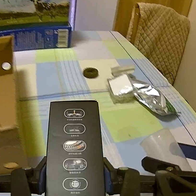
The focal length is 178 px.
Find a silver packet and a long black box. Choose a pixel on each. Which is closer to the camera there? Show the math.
Silver packet: at (120, 88), depth ~ 46.5 cm
Long black box: at (75, 147), depth ~ 13.1 cm
Comparison: 13.1 < 46.5
Closer to the camera: long black box
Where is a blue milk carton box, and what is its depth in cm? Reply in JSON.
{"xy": [33, 29], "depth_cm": 57.3}
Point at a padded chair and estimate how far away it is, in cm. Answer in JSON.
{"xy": [159, 38], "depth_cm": 85.2}
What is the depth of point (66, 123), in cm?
14.3
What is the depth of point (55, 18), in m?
0.565
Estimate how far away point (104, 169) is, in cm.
12.2
